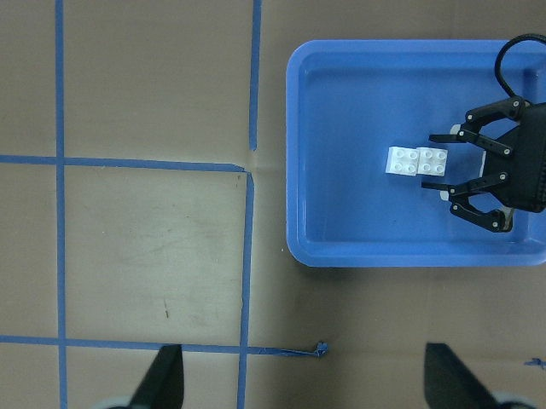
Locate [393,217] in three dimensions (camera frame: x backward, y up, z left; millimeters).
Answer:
(-504, -18, -149)

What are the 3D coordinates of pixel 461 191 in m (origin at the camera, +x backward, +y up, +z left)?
(-0.424, 0.014, -0.198)

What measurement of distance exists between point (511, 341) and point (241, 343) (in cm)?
35.9

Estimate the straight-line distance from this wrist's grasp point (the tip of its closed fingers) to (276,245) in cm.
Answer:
34.9

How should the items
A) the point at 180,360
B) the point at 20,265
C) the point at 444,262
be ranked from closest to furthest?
the point at 180,360 → the point at 444,262 → the point at 20,265

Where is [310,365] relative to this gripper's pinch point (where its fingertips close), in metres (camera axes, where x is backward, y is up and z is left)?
(-0.367, -0.158, -0.033)

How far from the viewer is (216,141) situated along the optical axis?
19.49 inches

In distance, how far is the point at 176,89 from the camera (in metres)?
0.488

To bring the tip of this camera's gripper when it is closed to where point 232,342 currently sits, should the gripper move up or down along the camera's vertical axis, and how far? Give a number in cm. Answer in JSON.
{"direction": "down", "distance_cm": 12.5}

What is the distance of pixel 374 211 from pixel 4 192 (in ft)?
1.555

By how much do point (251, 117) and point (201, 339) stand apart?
29.8cm

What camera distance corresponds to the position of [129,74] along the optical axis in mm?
487

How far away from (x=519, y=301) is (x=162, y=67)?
54.7 centimetres

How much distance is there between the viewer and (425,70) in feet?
1.580

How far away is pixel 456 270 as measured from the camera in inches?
20.14

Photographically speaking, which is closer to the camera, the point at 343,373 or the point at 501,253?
the point at 501,253

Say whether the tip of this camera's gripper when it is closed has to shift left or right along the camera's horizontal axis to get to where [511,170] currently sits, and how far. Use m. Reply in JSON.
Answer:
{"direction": "right", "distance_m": 0.215}

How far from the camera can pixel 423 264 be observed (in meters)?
0.481

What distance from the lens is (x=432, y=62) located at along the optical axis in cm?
47.6

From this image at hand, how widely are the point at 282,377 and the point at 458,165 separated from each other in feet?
1.178

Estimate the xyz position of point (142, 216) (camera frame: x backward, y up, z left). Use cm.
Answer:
(-50.6, -1.7, 17.2)

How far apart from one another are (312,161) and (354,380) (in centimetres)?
29.9

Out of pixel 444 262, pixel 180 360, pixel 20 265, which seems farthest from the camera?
pixel 20 265

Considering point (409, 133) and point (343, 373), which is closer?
point (409, 133)

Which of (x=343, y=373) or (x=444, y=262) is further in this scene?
(x=343, y=373)

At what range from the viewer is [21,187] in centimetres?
50.3

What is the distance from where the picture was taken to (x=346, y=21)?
478 mm
